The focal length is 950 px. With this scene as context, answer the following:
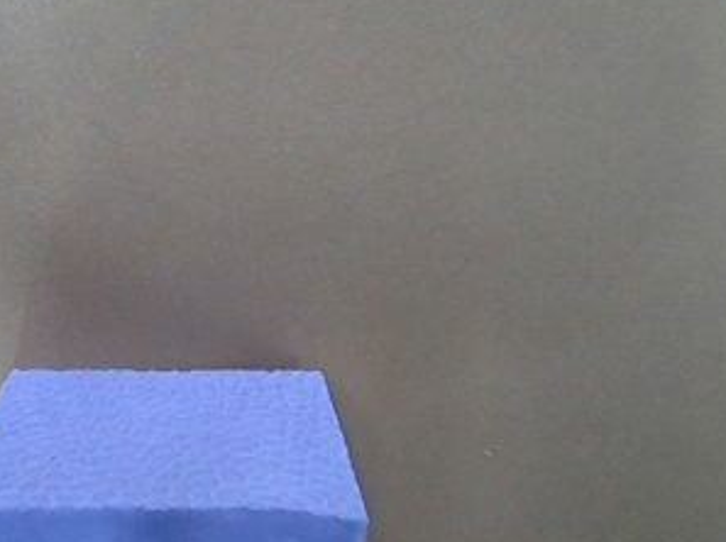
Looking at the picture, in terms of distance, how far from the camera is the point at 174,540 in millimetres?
126

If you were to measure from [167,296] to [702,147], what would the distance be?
10.7 centimetres

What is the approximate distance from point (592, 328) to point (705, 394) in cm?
2.8

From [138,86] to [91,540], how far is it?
8.5 centimetres

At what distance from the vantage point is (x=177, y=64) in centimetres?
17.1

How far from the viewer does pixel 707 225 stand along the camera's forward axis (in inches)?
7.76

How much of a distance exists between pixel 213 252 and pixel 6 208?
4.0 centimetres

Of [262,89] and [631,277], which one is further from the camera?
[631,277]

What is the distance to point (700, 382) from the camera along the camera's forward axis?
204mm

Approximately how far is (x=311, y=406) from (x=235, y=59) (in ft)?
0.213

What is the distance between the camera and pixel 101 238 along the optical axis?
0.575 feet

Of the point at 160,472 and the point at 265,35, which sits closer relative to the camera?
the point at 160,472

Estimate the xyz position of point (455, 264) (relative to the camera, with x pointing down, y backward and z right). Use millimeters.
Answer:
(-1, -189, 17)

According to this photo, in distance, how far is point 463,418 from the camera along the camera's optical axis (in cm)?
19.6

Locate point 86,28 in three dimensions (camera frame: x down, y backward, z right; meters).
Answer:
(-0.045, -0.167, -0.051)

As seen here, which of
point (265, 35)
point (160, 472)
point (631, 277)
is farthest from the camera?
point (631, 277)

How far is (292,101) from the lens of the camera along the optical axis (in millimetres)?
177

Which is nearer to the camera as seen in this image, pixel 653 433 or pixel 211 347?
pixel 211 347

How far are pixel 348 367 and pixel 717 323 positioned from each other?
0.075 m

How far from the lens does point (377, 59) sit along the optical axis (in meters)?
0.178

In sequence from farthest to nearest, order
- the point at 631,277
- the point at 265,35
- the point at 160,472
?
the point at 631,277
the point at 265,35
the point at 160,472

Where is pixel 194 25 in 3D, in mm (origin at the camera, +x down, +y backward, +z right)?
(-45, -171, -31)

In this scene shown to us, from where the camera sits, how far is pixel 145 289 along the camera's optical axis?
179mm
